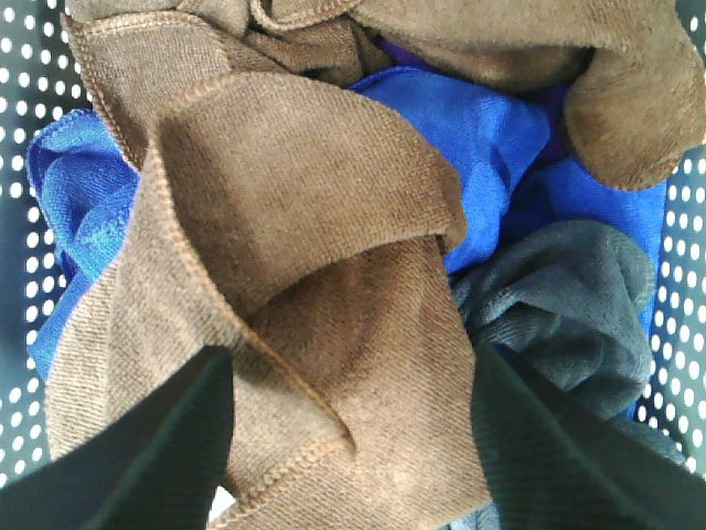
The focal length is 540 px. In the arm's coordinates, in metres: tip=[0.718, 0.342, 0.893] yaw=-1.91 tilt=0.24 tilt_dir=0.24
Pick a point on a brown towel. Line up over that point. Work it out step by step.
Brown towel: at (299, 277)
Spot straight below the gripper: (365, 332)
Gap right in the image ≈ -0.017 m
Gap up in the image ≈ 0.018 m
Image right, in the arm's axes = (cos(yaw), sin(yaw)) = (cos(-1.91), sin(-1.91)) = (-0.333, -0.943)
Image up, in the arm's axes = (-sin(yaw), cos(yaw)) = (0.943, -0.333)
Move = gap right × image right + gap up × image up = -0.017 × (-0.333, -0.943) + 0.018 × (0.943, -0.333) = (0.023, 0.010) m
Goal = tip + move = (0.718, 0.342) + (0.023, 0.010) = (0.741, 0.352) m
Length of the move = √(0.023² + 0.010²) = 0.025 m
Lined up before moving (within 0.02 m)? 0.025 ≥ 0.02, so no
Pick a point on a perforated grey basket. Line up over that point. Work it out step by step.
Perforated grey basket: at (28, 89)
Spot straight below the gripper: (365, 332)
Gap right in the image ≈ -0.131 m
Gap up in the image ≈ 0.070 m
Image right, in the arm's axes = (cos(yaw), sin(yaw)) = (cos(-1.91), sin(-1.91)) = (-0.333, -0.943)
Image up, in the arm's axes = (-sin(yaw), cos(yaw)) = (0.943, -0.333)
Move = gap right × image right + gap up × image up = -0.131 × (-0.333, -0.943) + 0.070 × (0.943, -0.333) = (0.110, 0.100) m
Goal = tip + move = (0.718, 0.342) + (0.110, 0.100) = (0.828, 0.442) m
Length of the move = √(0.110² + 0.100²) = 0.149 m
Lined up before moving (within 0.02 m)? 0.149 ≥ 0.02, so no
